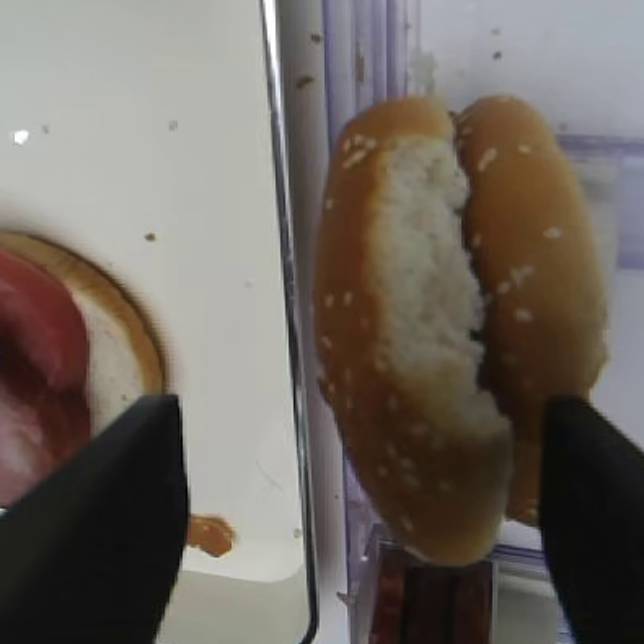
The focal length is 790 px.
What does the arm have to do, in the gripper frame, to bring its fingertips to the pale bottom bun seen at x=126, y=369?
0.068 metres left, 0.045 metres down, 0.102 metres forward
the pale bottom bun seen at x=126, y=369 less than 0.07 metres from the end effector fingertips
no
